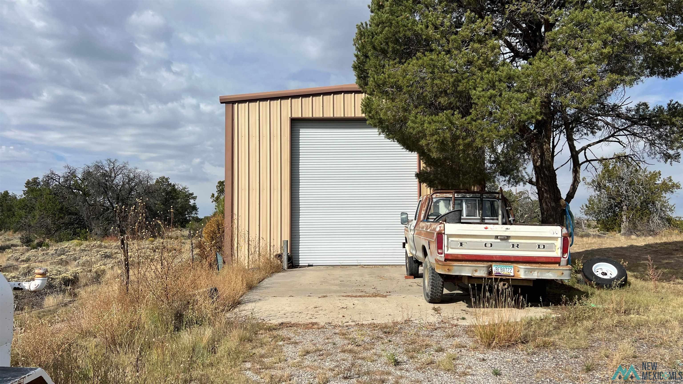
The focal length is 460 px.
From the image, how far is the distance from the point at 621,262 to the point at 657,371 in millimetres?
5563

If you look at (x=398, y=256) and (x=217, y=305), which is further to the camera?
(x=398, y=256)

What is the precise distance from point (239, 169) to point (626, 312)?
11286mm

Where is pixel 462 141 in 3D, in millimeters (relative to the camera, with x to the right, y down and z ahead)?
(2254, -938, 8578)

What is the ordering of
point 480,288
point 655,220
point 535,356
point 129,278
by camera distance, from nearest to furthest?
point 535,356
point 129,278
point 480,288
point 655,220

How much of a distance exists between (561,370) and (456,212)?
496 cm

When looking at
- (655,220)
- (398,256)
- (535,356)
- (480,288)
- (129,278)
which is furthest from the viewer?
(655,220)

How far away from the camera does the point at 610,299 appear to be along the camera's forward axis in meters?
7.27

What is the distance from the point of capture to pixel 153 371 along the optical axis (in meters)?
4.24

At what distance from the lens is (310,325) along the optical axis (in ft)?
21.1

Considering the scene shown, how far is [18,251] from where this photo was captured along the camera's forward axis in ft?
75.9

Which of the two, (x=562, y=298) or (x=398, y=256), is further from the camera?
(x=398, y=256)

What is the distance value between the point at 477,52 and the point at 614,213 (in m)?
24.6

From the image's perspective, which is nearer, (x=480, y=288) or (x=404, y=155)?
(x=480, y=288)

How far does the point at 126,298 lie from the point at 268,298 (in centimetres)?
291

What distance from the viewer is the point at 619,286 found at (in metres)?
8.47

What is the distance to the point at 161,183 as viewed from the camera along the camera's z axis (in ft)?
107

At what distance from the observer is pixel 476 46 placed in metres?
8.65

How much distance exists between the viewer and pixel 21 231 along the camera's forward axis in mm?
30984

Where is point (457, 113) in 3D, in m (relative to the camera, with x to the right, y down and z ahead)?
(2.21, -1.49, 8.77)

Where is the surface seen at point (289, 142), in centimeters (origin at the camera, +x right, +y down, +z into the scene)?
(-169, -161, 1486)

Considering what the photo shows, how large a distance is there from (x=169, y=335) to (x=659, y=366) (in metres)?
5.15

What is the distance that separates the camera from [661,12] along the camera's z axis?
27.2 ft
